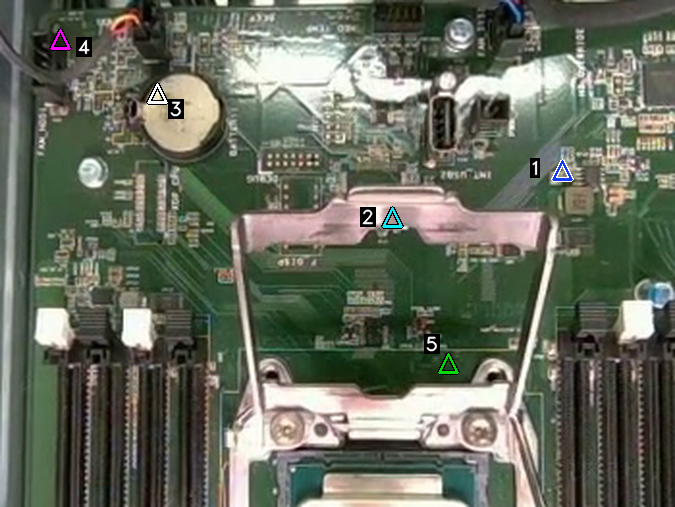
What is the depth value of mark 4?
20.0 cm

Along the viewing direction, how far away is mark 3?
19.3 cm

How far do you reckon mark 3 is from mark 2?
8.5 cm

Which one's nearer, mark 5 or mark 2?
mark 2

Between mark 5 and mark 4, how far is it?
13.1 cm

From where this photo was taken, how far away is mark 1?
19.5 cm

